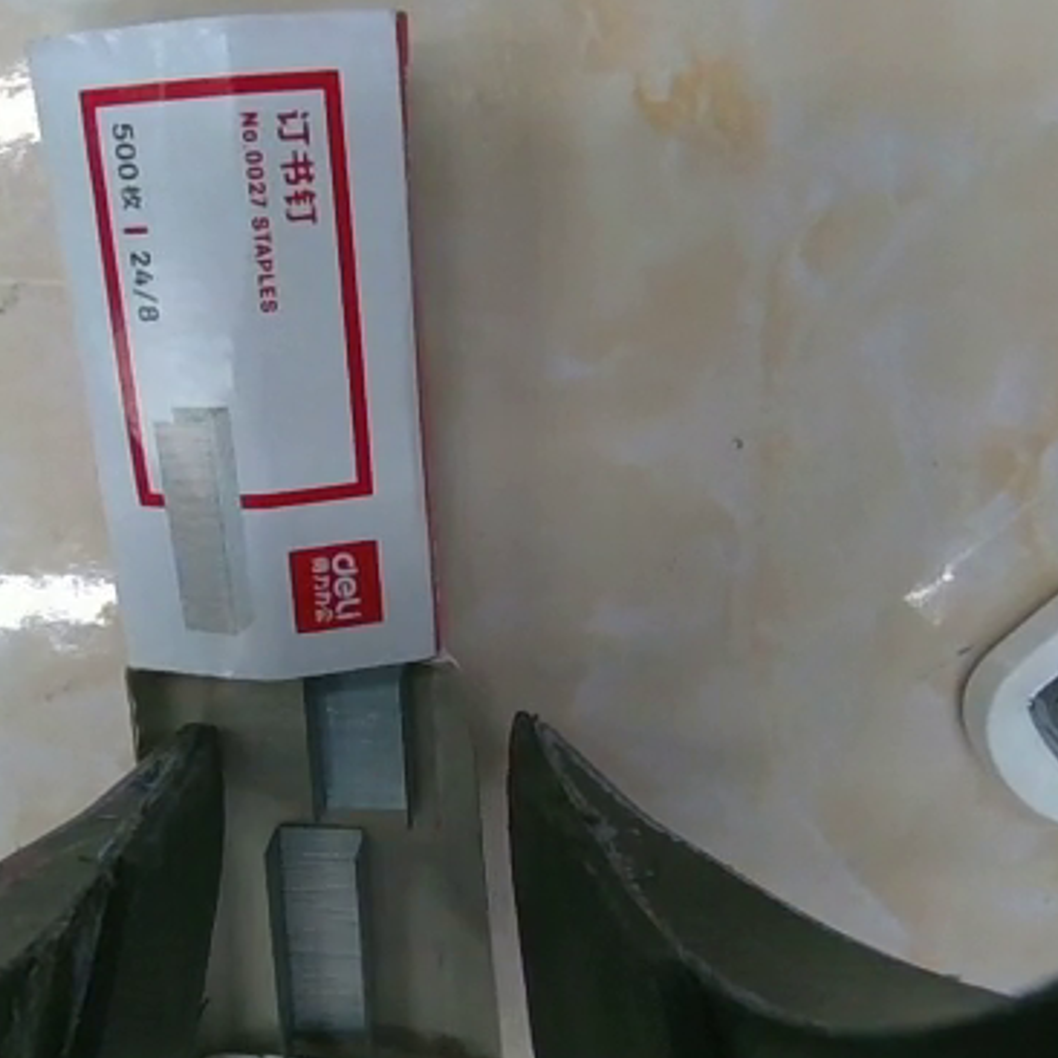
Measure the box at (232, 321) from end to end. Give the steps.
Actual span ≈ 6.8 cm
Opposite edges: (215, 21), (253, 677)
Apparent span = sqrt((253 - 215)^2 + (677 - 21)^2) = 657 px
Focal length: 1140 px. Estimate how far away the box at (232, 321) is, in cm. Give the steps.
Depth = focal length * actual span / apparent span = 1140 * 6.8 / 657 = 11.8 cm
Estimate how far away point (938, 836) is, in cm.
16.3
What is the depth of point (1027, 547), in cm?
14.9
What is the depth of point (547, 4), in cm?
12.6
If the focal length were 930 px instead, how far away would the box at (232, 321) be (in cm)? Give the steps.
Depth = focal length * actual span / apparent span = 930 * 6.8 / 657 = 9.6 cm
